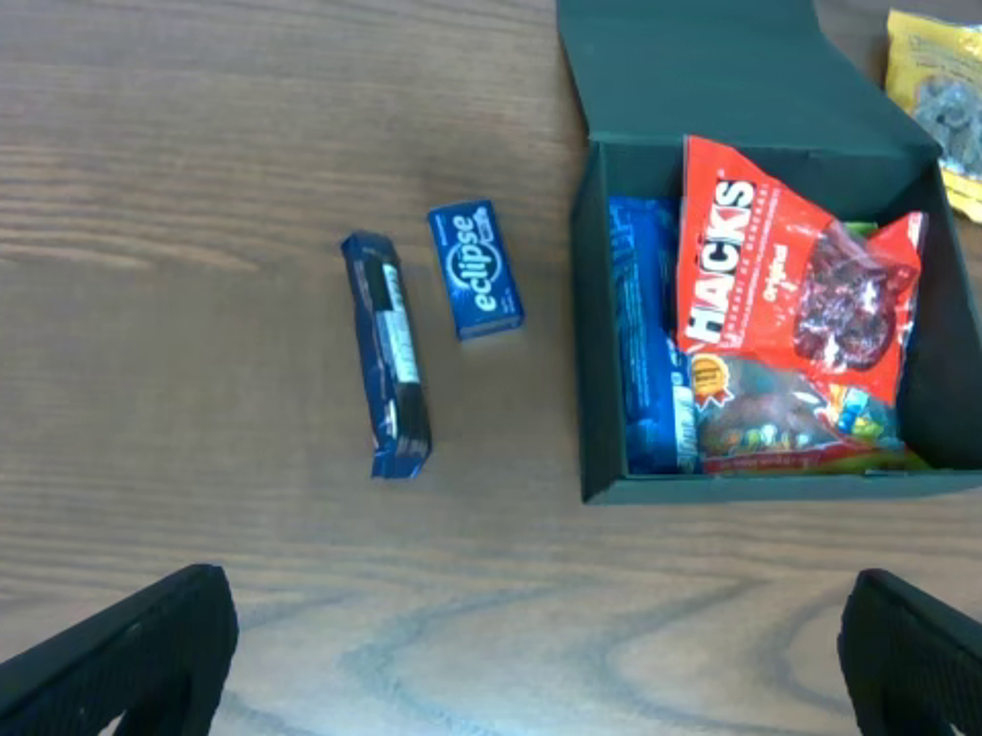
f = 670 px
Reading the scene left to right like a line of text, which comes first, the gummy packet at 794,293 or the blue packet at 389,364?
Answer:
The blue packet.
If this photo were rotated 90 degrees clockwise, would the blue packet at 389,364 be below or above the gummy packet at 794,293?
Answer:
Above.
